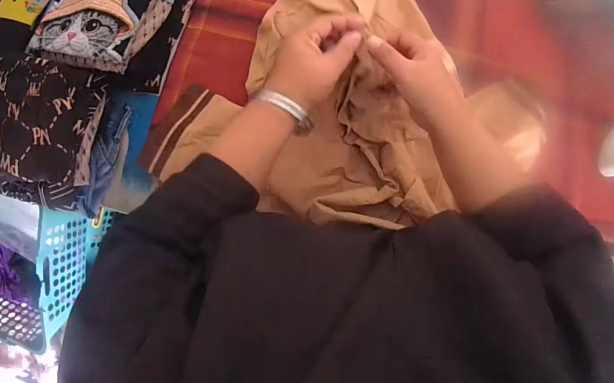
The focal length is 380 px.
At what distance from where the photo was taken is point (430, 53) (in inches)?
14.32

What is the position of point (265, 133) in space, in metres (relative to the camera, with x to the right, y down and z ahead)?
(-0.040, -0.055, 0.358)

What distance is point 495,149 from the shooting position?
0.362 metres

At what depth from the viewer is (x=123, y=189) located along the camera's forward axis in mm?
517

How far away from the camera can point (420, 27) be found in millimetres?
506

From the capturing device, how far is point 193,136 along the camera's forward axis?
50.0 centimetres

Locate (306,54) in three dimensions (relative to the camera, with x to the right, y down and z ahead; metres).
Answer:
(-0.001, -0.133, 0.347)

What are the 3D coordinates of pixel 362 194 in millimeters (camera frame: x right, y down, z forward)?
(70, 5, 478)

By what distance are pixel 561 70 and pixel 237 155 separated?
1.860 ft

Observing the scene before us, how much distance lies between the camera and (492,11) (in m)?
0.530

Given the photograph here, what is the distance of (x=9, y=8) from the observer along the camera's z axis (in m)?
0.447

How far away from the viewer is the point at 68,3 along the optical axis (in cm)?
42.6

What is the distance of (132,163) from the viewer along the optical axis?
518 mm
